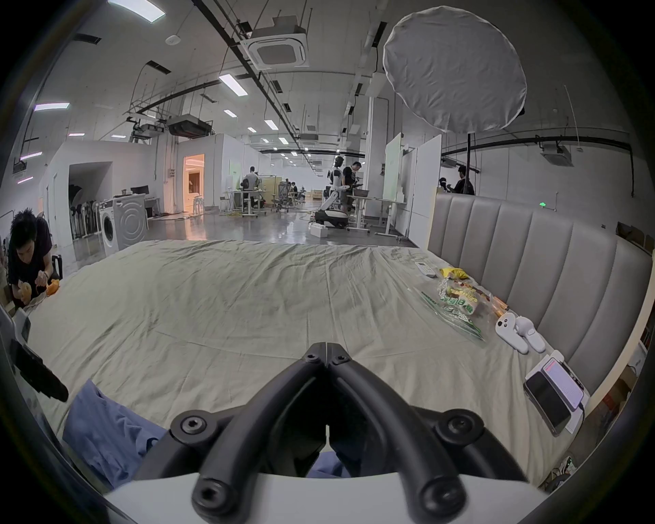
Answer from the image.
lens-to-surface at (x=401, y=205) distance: 3.81 m.
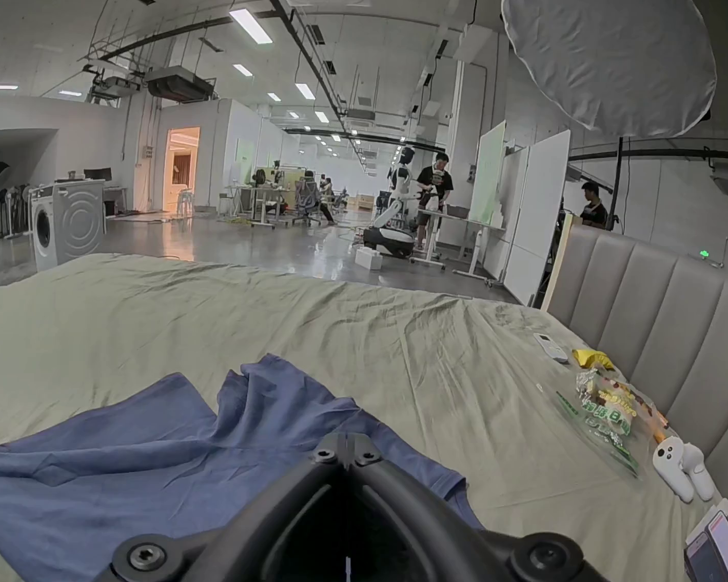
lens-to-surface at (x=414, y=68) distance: 5.73 m.
